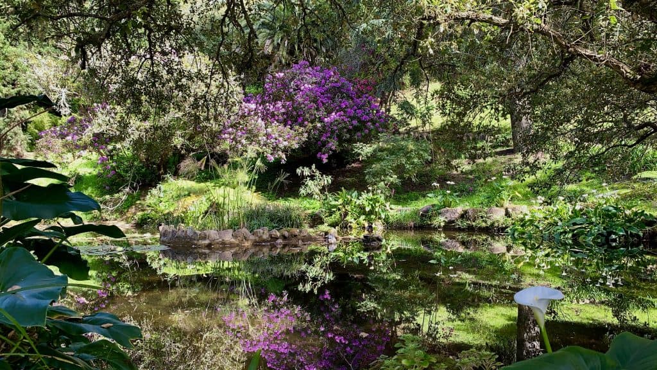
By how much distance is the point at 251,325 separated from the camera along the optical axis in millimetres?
3586

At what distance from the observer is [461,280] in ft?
16.1

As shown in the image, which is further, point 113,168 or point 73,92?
point 113,168

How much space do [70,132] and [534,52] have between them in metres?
9.61

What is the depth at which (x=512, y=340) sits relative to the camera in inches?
122

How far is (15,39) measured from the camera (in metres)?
3.77

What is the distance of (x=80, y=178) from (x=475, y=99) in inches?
466

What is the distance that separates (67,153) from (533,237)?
1256 centimetres

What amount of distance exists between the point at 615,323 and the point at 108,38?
4.36 m

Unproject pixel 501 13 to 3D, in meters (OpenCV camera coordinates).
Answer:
(1.90, -1.88, 5.13)

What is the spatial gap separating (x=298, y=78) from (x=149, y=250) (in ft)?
18.8

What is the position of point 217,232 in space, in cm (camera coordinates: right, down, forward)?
(-188, 81, 790)

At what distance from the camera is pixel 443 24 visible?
3.35 metres

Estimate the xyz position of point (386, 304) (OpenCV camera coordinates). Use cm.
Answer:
(51, 104, 407)

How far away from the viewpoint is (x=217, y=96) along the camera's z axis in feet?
14.2

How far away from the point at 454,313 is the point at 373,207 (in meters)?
5.36

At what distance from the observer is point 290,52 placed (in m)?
16.7

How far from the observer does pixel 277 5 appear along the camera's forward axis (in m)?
4.43

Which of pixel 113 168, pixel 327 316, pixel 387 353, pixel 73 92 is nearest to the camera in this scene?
pixel 387 353

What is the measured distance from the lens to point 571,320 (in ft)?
11.4

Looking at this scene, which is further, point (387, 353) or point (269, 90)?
point (269, 90)

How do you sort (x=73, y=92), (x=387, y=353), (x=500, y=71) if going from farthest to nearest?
1. (x=73, y=92)
2. (x=500, y=71)
3. (x=387, y=353)

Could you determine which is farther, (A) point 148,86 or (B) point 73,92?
(B) point 73,92
